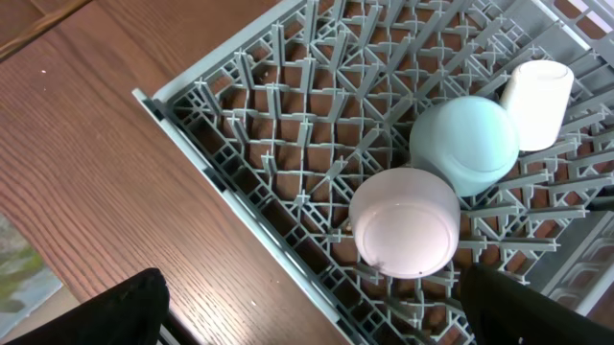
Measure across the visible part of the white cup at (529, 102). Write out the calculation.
Real size ≈ 6.8 cm
Edge pixels: (503, 95), (564, 113)
Size in pixels = √((564 − 503)² + (113 − 95)²) = 64 px
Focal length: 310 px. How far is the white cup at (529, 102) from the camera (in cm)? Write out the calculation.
Depth = focal length × real size ÷ size in pixels = 310 × 6.8 ÷ 64 = 32.9 cm
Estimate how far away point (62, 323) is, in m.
0.063
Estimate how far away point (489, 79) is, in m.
0.435
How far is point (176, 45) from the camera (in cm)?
43.0
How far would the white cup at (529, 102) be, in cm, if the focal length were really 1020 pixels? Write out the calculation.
Depth = focal length × real size ÷ size in pixels = 1020 × 6.8 ÷ 64 = 108.4 cm
